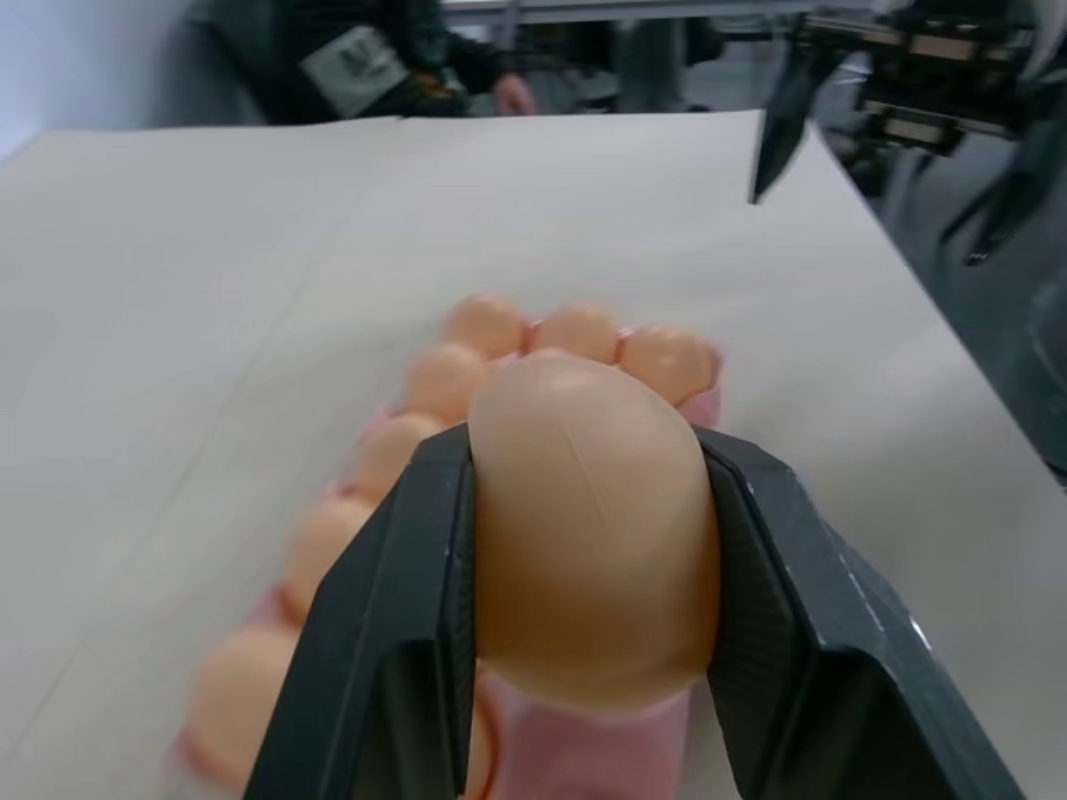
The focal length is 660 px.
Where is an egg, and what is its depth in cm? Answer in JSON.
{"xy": [594, 509], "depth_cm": 7.7}
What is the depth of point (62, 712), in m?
0.224
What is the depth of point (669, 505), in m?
0.079
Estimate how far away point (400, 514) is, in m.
0.074
